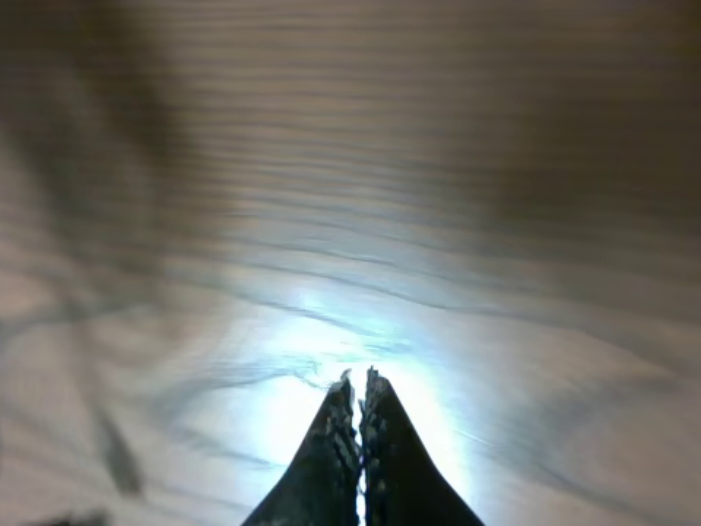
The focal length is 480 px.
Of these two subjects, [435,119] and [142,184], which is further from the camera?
[142,184]

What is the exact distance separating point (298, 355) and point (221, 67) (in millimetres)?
107

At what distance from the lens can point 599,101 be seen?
14.2 cm

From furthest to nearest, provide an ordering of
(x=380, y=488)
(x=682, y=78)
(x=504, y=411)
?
(x=504, y=411), (x=682, y=78), (x=380, y=488)

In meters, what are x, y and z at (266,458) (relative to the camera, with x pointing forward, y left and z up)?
(0.183, 0.033, -0.076)

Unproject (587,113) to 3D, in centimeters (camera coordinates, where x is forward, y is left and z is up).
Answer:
(14.3, -7.2, 4.5)

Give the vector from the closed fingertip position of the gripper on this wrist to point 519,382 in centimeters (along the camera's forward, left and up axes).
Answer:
(6.3, -5.7, -0.5)

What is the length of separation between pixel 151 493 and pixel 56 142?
0.149 metres

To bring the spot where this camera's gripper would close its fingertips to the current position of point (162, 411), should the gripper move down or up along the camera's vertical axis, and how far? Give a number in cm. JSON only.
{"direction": "down", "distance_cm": 2.6}

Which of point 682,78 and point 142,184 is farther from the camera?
point 142,184

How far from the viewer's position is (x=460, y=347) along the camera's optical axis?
0.526 feet

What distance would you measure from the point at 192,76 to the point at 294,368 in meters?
0.113

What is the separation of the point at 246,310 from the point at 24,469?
13.8 centimetres

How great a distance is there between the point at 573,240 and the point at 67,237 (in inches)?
7.47

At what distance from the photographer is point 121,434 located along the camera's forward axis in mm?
198

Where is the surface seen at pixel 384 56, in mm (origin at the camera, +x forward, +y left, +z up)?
(154, -11, 67)

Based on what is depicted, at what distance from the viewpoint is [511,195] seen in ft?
0.494

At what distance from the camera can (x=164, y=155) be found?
0.176 meters

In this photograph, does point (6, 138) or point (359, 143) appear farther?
point (6, 138)

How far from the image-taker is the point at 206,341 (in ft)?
0.599

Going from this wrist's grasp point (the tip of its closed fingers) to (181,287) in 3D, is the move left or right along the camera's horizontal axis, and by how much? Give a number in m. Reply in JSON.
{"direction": "left", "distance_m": 0.064}

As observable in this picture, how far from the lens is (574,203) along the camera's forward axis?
0.481ft

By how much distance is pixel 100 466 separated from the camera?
203 millimetres

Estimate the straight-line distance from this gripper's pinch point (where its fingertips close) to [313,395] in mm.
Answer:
83

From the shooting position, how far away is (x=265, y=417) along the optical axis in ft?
0.594

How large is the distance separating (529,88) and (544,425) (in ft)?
0.358

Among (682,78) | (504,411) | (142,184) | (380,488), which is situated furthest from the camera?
(142,184)
